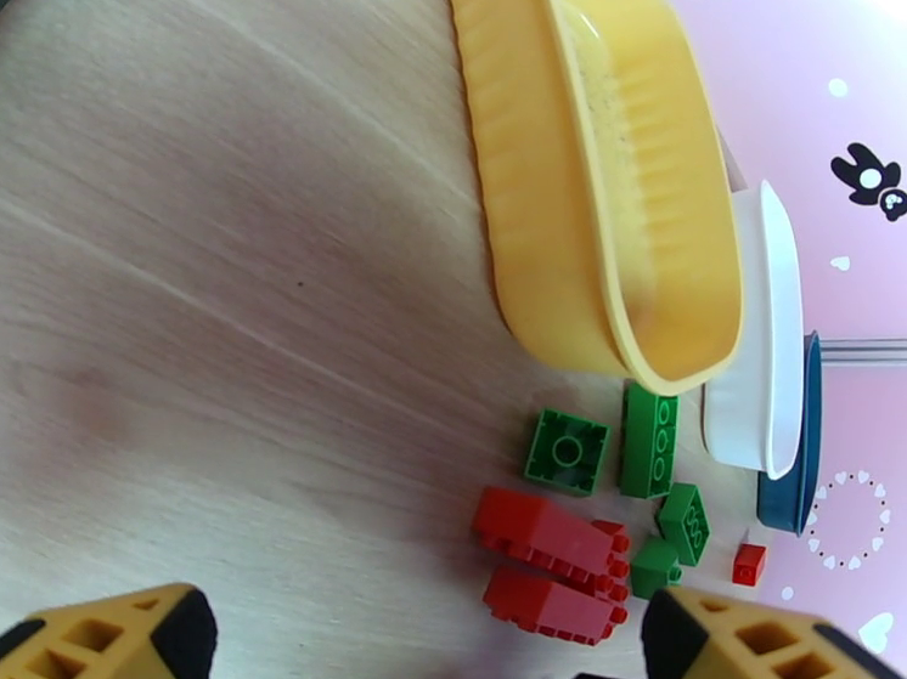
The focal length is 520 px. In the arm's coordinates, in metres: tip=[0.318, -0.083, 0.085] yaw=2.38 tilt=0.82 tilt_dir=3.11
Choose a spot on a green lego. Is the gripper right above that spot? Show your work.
Green lego: at (567, 450)
Spot straight below the gripper: (274, 530)
Error right in the picture ≈ 0.124 m
Error up in the picture ≈ 0.019 m
Picture right, in the arm's axes = (cos(yaw), sin(yaw)) = (cos(2.38), sin(2.38)) = (-0.724, 0.690)
Picture up, in the arm's axes = (-sin(yaw), cos(yaw)) = (-0.690, -0.724)
Move = error right × picture right + error up × picture up = 0.124 × (-0.724, 0.690) + 0.019 × (-0.690, -0.724) = (-0.103, 0.072) m
Goal = tip + move = (0.318, -0.083) + (-0.103, 0.072) = (0.215, -0.011) m
Distance to move = √((-0.103)² + 0.072²) = 0.126 m
Lined up (within 0.02 m)? 0.126 ≥ 0.02, so no
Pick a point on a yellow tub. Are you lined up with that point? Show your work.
Yellow tub: at (557, 71)
Spot straight below the gripper: (274, 530)
Error right in the picture ≈ 0.065 m
Error up in the picture ≈ 0.153 m
Picture right, in the arm's axes = (cos(yaw), sin(yaw)) = (cos(2.38), sin(2.38)) = (-0.724, 0.690)
Picture up, in the arm's axes = (-sin(yaw), cos(yaw)) = (-0.690, -0.724)
Move = error right × picture right + error up × picture up = 0.065 × (-0.724, 0.690) + 0.153 × (-0.690, -0.724) = (-0.153, -0.066) m
Goal = tip + move = (0.318, -0.083) + (-0.153, -0.066) = (0.165, -0.149) m
Distance to move = √((-0.153)² + (-0.066)²) = 0.167 m
Lined up (within 0.02 m)? 0.167 ≥ 0.02, so no
